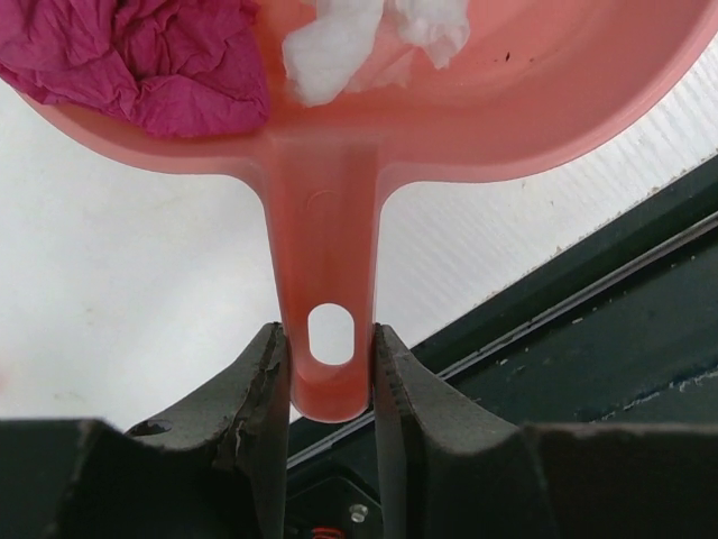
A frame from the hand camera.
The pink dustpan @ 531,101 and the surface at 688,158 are 13.2 cm apart.
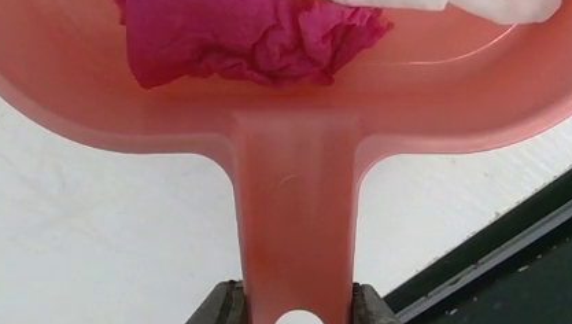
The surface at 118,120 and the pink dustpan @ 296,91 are 3.8 cm apart.
